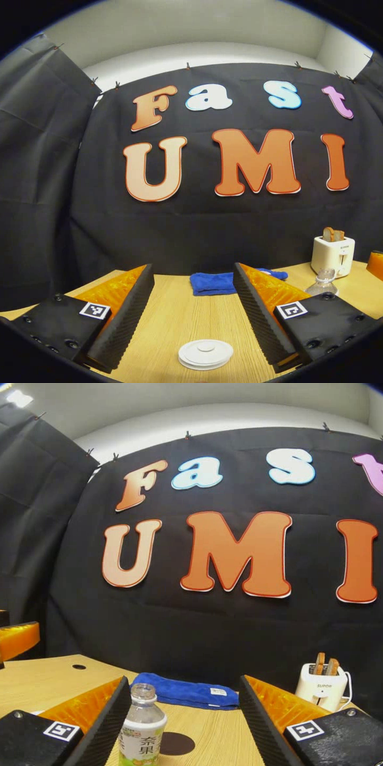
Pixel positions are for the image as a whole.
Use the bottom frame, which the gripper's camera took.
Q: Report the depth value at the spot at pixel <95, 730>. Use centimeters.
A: 6.2 cm
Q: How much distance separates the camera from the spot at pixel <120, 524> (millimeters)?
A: 847 mm
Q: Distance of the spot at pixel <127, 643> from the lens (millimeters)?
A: 675 mm
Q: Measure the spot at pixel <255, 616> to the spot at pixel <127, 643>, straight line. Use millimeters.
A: 442 mm
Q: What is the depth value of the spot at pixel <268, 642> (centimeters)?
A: 52.1 cm
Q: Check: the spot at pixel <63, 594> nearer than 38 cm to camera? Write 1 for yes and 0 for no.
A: 0
